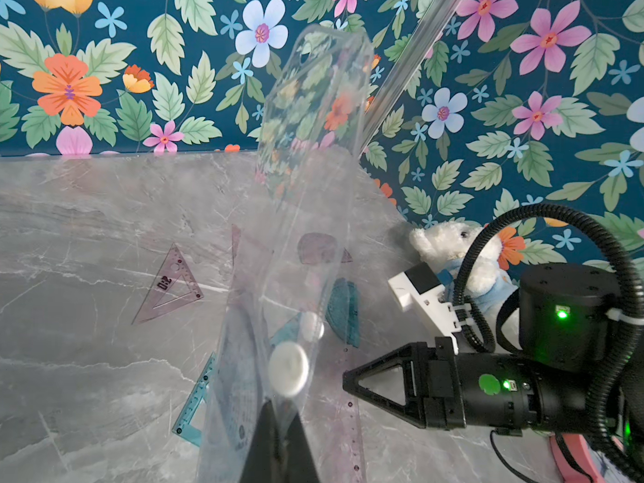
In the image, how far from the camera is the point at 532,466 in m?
0.447

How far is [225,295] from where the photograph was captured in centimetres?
36.8

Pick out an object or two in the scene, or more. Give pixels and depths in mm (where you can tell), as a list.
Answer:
- ruler [351,445]: 339 mm
- clear plastic pouch [302,201]
- pink clock [604,480]: 444 mm
- white snap button [289,369]

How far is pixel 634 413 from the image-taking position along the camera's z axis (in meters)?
0.213

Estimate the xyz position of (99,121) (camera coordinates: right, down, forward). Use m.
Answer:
(-0.307, -0.155, 0.391)

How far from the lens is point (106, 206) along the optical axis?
360 mm

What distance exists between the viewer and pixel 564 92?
0.533m

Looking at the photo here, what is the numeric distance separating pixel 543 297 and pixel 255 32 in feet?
1.503

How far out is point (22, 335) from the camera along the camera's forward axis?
245 mm

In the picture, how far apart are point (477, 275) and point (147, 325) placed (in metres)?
0.428

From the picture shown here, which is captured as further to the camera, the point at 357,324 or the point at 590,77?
the point at 590,77

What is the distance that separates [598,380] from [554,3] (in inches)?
21.19

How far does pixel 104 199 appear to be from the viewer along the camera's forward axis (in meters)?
0.362

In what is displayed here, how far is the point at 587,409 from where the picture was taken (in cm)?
22.5

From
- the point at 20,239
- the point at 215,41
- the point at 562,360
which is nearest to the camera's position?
the point at 562,360

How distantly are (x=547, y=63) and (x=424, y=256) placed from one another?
34.0 centimetres

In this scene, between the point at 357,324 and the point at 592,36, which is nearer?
the point at 357,324

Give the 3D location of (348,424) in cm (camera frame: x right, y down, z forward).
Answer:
(2.7, 19.1, 35.2)
